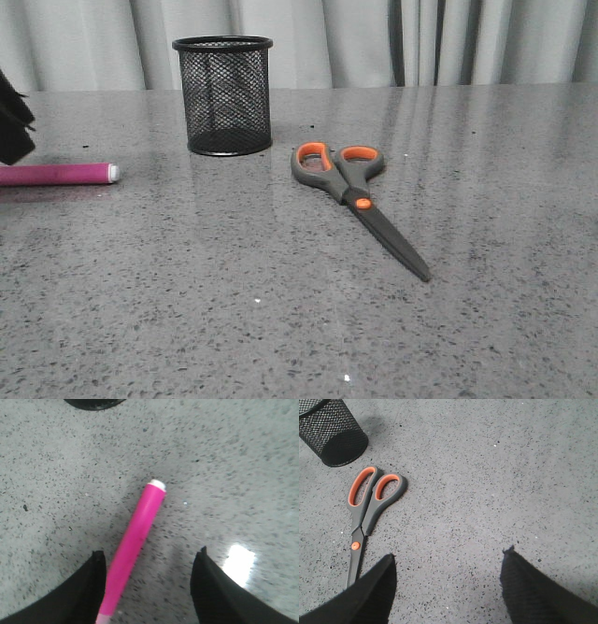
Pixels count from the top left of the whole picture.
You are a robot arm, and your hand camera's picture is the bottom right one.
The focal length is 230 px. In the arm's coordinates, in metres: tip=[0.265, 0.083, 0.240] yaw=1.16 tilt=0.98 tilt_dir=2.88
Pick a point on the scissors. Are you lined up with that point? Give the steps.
Scissors: at (365, 516)
Spot straight below the gripper: (481, 612)
Gap right in the image ≈ -0.134 m
Gap up in the image ≈ 0.117 m
Image right, in the arm's axes = (cos(yaw), sin(yaw)) = (cos(1.16), sin(1.16)) = (0.399, 0.917)
Image up, in the arm's axes = (-sin(yaw), cos(yaw)) = (-0.917, 0.399)
Move = gap right × image right + gap up × image up = -0.134 × (0.399, 0.917) + 0.117 × (-0.917, 0.399) = (-0.161, -0.076) m
Target = tip + move = (0.265, 0.083) + (-0.161, -0.076) = (0.104, 0.007) m
Distance to move = √((-0.161)² + (-0.076)²) = 0.178 m
Lined up (within 0.02 m)? 0.178 ≥ 0.02, so no
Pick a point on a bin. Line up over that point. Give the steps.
Bin: at (332, 432)
Spot straight below the gripper: (481, 612)
Gap right in the image ≈ -0.182 m
Gap up in the image ≈ 0.240 m
Image right, in the arm's axes = (cos(yaw), sin(yaw)) = (cos(1.16), sin(1.16)) = (0.399, 0.917)
Image up, in the arm's axes = (-sin(yaw), cos(yaw)) = (-0.917, 0.399)
Move = gap right × image right + gap up × image up = -0.182 × (0.399, 0.917) + 0.240 × (-0.917, 0.399) = (-0.293, -0.071) m
Target = tip + move = (0.265, 0.083) + (-0.293, -0.071) = (-0.028, 0.012) m
Distance to move = √((-0.293)² + (-0.071)²) = 0.301 m
Lined up before the move (within 0.02 m)? 0.301 ≥ 0.02, so no
